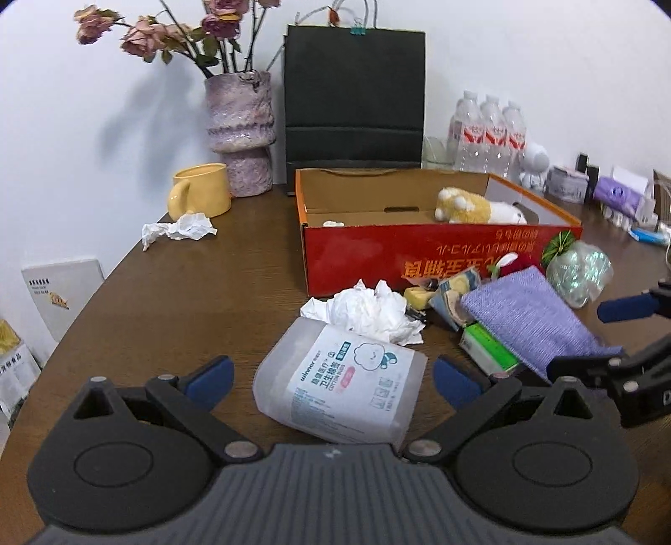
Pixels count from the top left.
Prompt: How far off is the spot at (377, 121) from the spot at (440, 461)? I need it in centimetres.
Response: The vector from the spot at (440, 461) to the spot at (377, 121) has a length of 56.6cm.

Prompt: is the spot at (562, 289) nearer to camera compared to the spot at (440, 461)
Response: no

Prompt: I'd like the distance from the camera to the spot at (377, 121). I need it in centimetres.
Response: The spot at (377, 121) is at a depth of 51.4cm.

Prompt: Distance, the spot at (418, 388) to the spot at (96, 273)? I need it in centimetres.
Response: Taking depth into account, the spot at (418, 388) and the spot at (96, 273) are 92.8cm apart.

